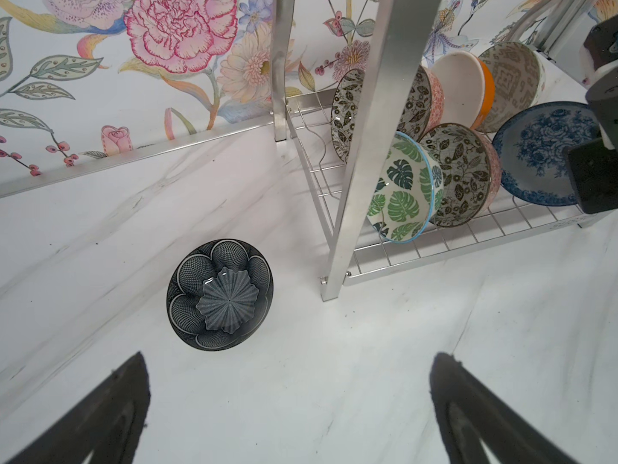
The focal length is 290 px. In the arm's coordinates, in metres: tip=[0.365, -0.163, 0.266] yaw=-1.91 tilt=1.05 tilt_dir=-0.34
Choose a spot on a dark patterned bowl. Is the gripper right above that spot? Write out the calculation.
Dark patterned bowl: pixel (219, 293)
Going straight down, the gripper lands at: (294, 397)
Error right in the picture ≈ -0.090 m
Error up in the picture ≈ 0.101 m
Picture right, in the arm's axes = (cos(yaw), sin(yaw)) = (cos(-1.91), sin(-1.91)) = (-0.333, -0.943)
Picture up, in the arm's axes = (-sin(yaw), cos(yaw)) = (0.943, -0.333)
Move = error right × picture right + error up × picture up = -0.090 × (-0.333, -0.943) + 0.101 × (0.943, -0.333) = (0.125, 0.051) m
Target = tip + move = (0.365, -0.163) + (0.125, 0.051) = (0.490, -0.112) m
Length of the move = √(0.125² + 0.051²) = 0.135 m
Lined up (within 0.02 m)? 0.135 ≥ 0.02, so no
